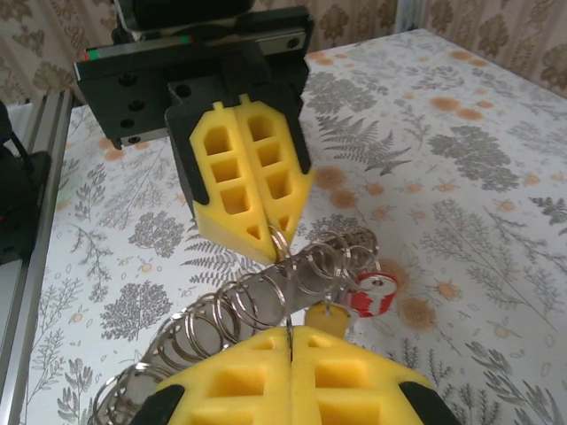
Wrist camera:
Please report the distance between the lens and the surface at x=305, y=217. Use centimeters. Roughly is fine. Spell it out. thirty-seven centimetres
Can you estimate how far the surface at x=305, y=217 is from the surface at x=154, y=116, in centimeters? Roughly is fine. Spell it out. twenty-four centimetres
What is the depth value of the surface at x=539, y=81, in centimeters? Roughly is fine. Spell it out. fifty-six centimetres
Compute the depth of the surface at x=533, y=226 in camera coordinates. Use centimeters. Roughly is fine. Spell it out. thirty-four centimetres
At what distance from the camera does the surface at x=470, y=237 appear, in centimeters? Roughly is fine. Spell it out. thirty-four centimetres
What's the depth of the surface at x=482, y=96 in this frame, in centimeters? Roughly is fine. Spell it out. fifty-two centimetres
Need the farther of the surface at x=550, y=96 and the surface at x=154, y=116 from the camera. the surface at x=550, y=96
